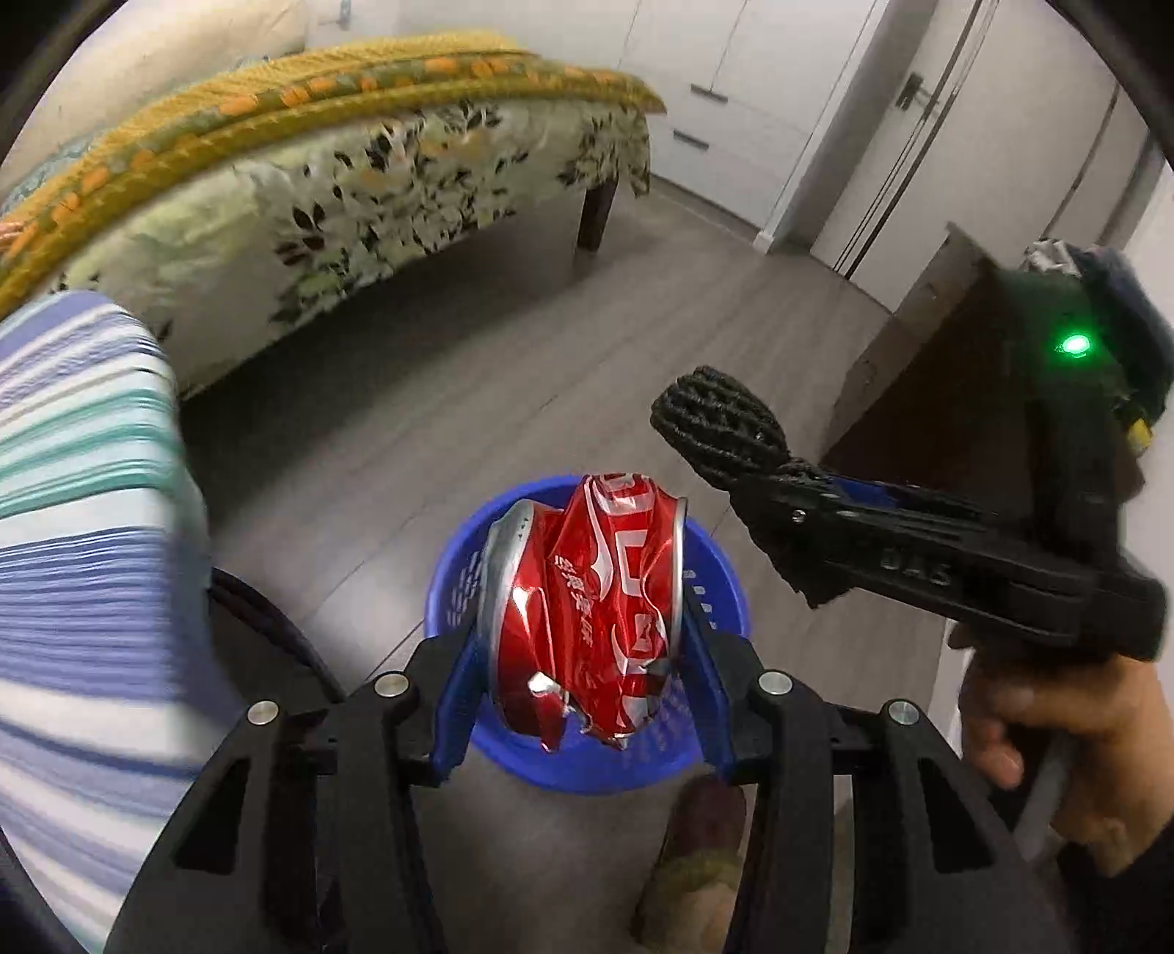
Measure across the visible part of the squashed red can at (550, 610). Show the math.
Actual size ≈ 4.5 cm
Edges: (478, 608), (680, 616)
Apparent size = √((680 − 478)² + (616 − 608)²) = 202 px
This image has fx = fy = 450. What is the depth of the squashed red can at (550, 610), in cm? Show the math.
Distance = focal length × actual size ÷ apparent size = 450 × 4.5 ÷ 202 = 10.0 cm
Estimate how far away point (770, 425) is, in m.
0.192
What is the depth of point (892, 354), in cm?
65.8
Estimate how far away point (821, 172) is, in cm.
116.0
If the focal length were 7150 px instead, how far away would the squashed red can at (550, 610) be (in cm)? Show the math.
Distance = focal length × actual size ÷ apparent size = 7150 × 4.5 ÷ 202 = 159.3 cm
